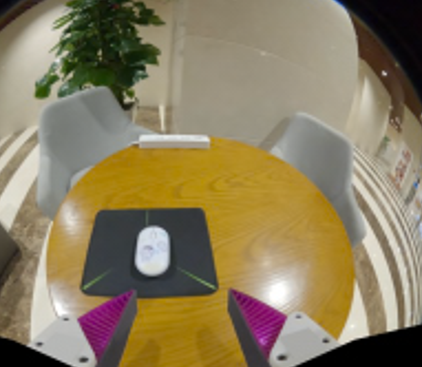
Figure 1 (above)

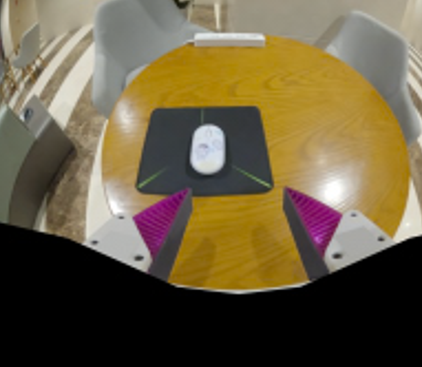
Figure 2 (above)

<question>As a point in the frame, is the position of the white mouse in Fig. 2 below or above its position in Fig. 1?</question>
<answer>above</answer>
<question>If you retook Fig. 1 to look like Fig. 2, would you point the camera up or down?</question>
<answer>down</answer>
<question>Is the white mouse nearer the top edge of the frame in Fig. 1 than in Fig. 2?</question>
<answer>no</answer>
